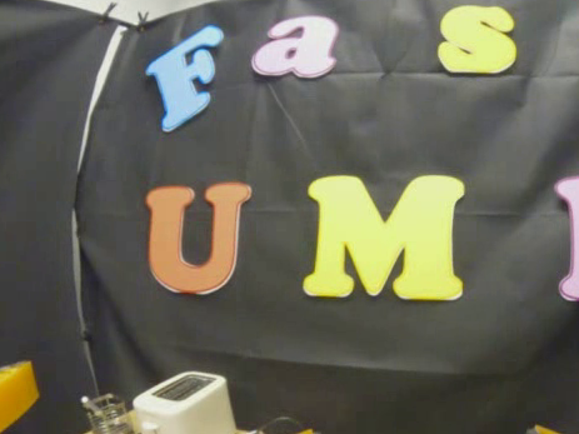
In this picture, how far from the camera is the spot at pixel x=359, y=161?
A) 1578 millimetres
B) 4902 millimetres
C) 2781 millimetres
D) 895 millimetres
D
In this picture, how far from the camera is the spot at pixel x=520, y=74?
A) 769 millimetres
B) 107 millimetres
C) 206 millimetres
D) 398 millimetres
A
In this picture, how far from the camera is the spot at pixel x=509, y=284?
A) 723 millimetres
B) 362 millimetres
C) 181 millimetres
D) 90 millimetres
A
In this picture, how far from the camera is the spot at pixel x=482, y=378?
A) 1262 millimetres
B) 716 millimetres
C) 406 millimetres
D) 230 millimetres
B
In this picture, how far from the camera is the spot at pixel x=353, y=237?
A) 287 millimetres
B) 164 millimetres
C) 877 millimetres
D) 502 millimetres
C
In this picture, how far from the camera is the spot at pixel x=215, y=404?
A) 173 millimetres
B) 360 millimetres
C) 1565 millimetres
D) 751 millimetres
D
